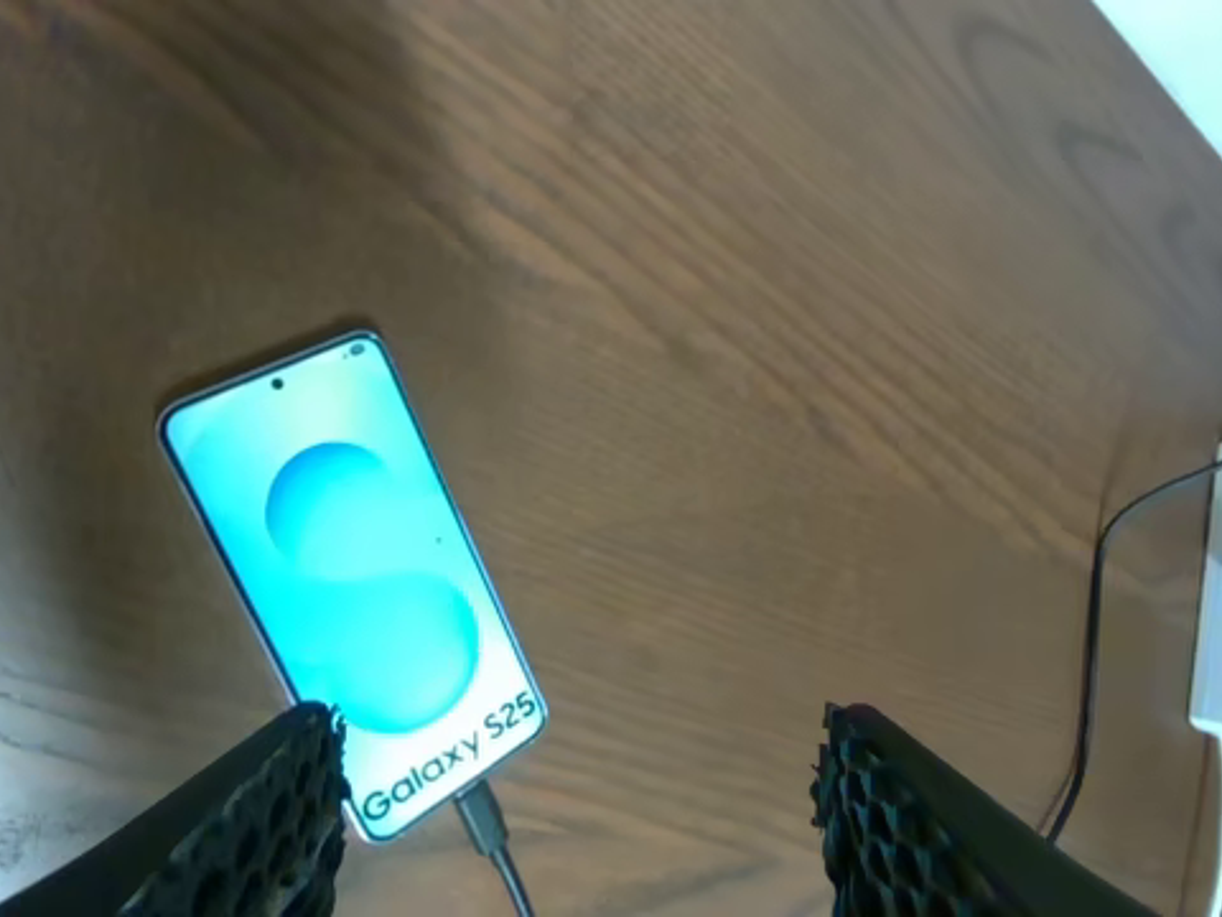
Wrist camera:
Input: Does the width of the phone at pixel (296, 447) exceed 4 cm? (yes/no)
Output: yes
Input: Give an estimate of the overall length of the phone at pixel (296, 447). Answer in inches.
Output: 5.6 in
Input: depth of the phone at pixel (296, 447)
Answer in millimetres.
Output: 239 mm
